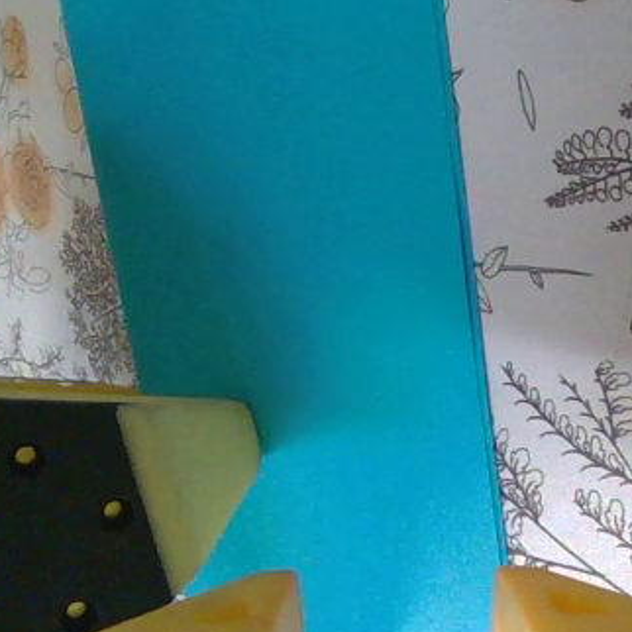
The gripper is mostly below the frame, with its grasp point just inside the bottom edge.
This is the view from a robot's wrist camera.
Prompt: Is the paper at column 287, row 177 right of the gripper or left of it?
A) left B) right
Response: A) left

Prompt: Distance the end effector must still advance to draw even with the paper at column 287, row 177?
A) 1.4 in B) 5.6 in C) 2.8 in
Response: C) 2.8 in

